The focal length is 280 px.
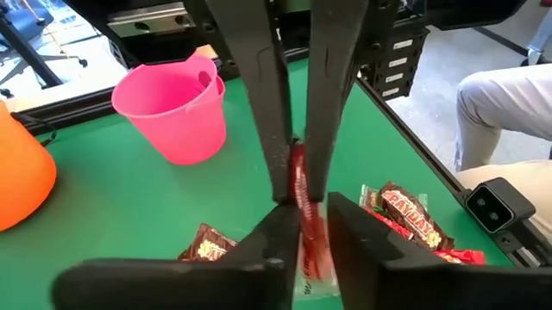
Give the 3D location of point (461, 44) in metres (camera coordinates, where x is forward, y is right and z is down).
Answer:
(1.936, 1.278, -0.797)

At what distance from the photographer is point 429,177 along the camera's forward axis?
1.200ft

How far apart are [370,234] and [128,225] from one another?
0.388 metres

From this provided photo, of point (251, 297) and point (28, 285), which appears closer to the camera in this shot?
point (251, 297)

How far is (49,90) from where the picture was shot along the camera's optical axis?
2.015 ft

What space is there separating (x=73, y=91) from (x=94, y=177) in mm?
276

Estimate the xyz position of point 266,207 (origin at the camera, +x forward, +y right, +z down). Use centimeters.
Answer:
(36.8, -1.6, 6.6)

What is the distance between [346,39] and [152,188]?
0.394 m

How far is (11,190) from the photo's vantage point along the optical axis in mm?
362

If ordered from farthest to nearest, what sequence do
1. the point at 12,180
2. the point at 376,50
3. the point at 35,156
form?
the point at 35,156 > the point at 12,180 > the point at 376,50

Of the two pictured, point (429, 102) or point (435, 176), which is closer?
point (435, 176)

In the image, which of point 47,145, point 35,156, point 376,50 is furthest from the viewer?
point 47,145

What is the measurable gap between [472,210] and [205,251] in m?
0.306

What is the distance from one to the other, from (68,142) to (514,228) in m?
0.669

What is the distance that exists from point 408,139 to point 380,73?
0.301m

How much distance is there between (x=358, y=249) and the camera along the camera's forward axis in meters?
0.064

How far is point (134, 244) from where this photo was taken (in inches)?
14.00

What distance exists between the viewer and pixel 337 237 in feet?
0.262

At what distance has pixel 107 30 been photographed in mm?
121

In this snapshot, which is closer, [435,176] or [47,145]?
[435,176]

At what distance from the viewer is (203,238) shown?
31.6 cm

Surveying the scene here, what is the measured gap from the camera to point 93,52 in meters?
2.492

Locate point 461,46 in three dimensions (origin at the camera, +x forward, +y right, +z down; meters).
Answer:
(1.920, 1.273, -0.772)
